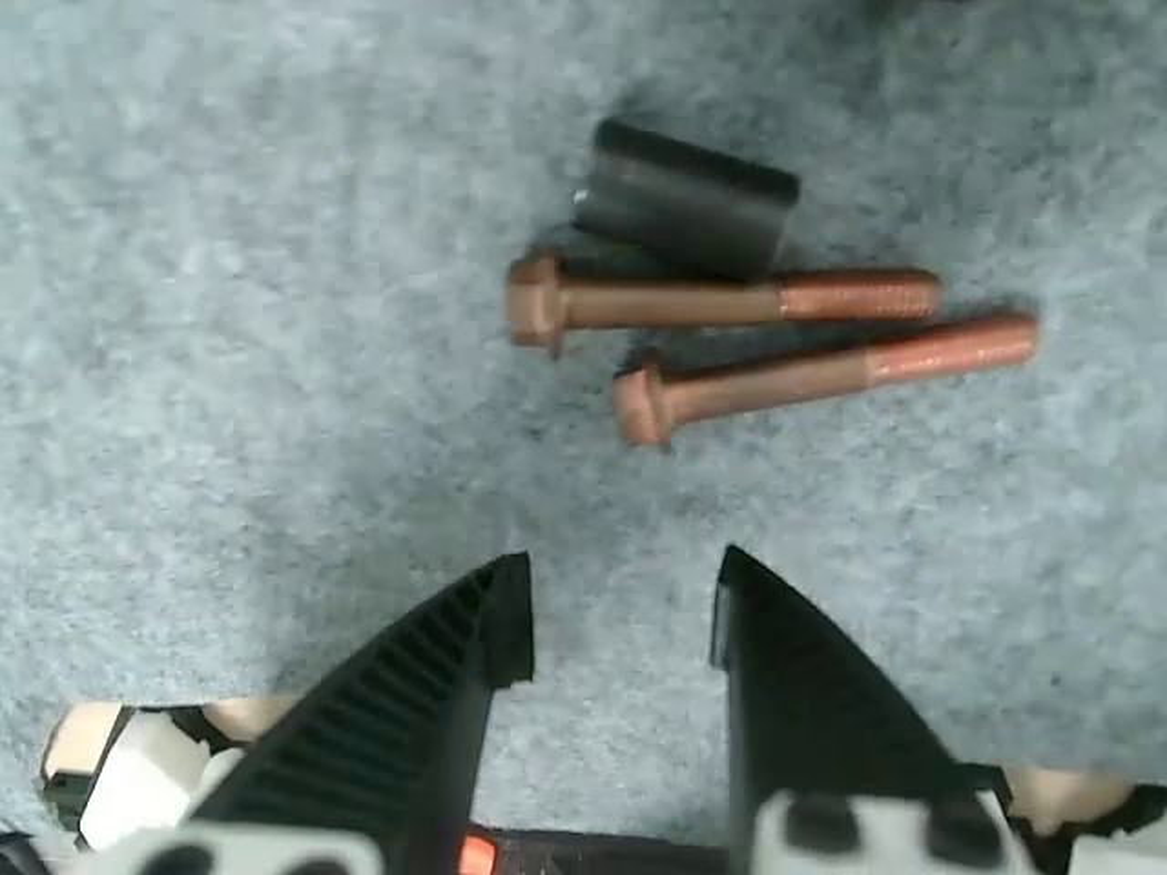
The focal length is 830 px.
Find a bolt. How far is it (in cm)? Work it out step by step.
Pixel: (721, 301)
Edges: (505, 297), (913, 317)
Size in pixels = sqrt((913 - 505)^2 + (317 - 297)^2) = 408 px
Physical size: about 6.5 cm
Depth = focal length * physical size / size in pixels = 830 * 6.5 / 408 = 13.2 cm
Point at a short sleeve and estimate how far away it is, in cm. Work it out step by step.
Pixel: (684, 199)
Edges: (588, 174), (781, 234)
Size in pixels = sqrt((781 - 588)^2 + (234 - 174)^2) = 202 px
Physical size: about 3.0 cm
Depth = focal length * physical size / size in pixels = 830 * 3.0 / 202 = 12.3 cm
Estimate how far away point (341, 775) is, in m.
0.08
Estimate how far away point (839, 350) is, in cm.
13.7
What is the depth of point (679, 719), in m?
0.20
